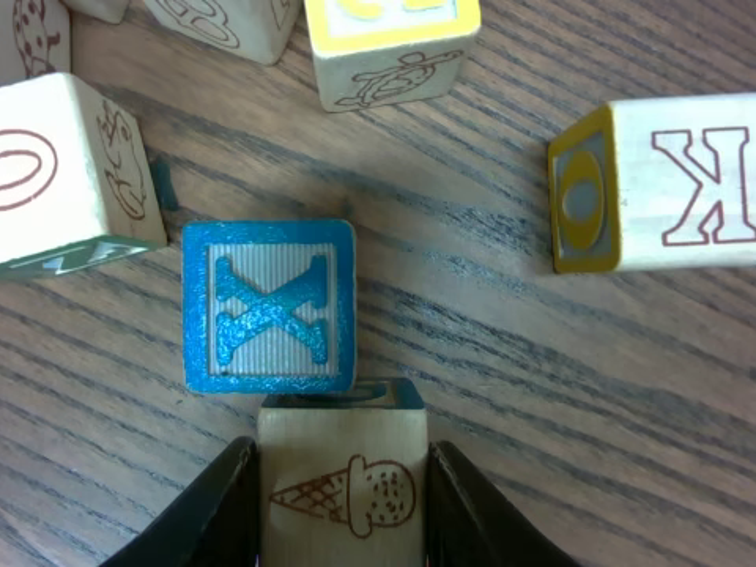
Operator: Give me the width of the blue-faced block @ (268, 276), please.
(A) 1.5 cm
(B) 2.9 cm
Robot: (B) 2.9 cm
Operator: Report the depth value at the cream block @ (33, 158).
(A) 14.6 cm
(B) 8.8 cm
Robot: (B) 8.8 cm
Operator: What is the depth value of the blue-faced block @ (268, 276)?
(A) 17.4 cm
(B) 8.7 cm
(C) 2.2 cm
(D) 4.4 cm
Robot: (B) 8.7 cm
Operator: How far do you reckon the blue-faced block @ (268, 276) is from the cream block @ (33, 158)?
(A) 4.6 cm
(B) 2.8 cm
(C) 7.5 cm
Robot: (A) 4.6 cm
